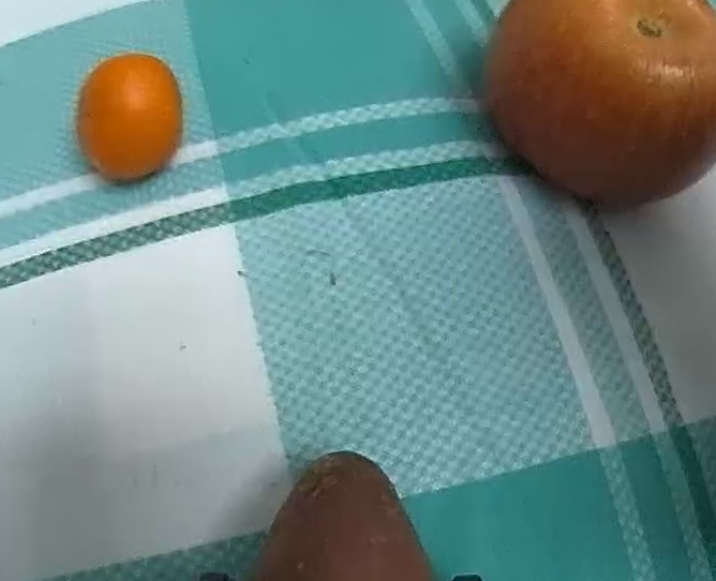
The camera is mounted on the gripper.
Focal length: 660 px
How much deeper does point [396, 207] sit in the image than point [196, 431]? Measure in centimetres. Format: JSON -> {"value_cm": 2.7}
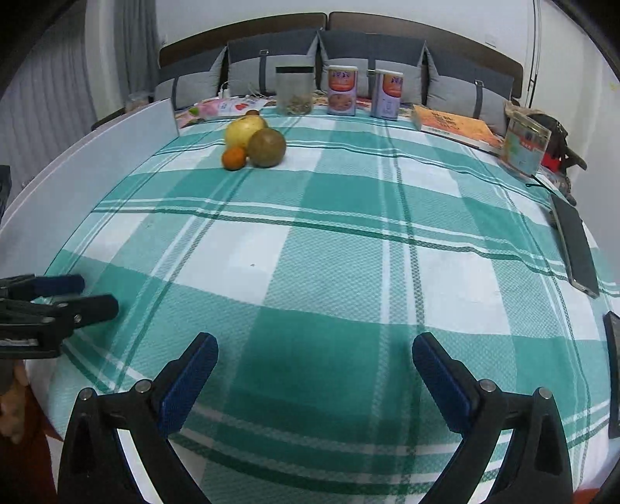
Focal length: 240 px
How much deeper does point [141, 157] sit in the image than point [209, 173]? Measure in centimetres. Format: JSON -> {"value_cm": 5.7}
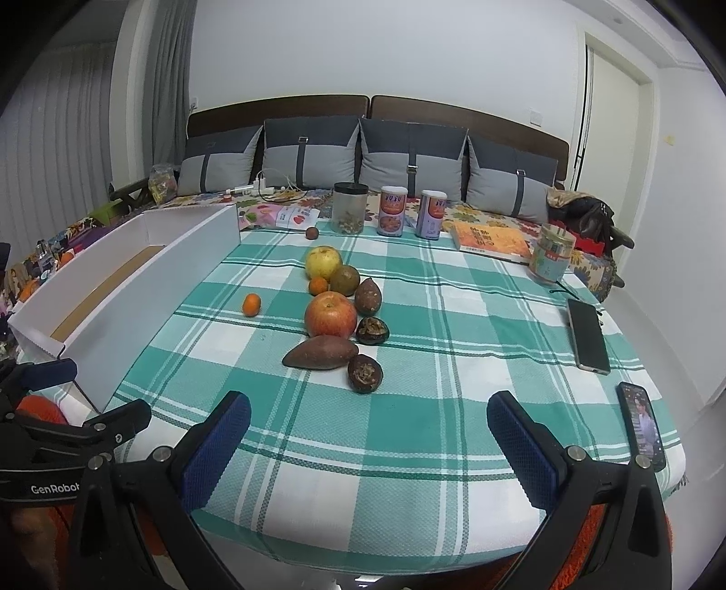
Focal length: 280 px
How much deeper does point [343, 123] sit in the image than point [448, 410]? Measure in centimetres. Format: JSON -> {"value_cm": 97.1}
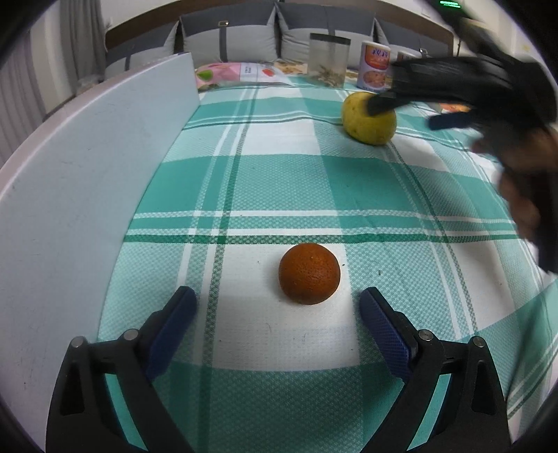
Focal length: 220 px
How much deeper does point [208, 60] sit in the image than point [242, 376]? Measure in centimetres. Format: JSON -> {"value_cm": 76.9}
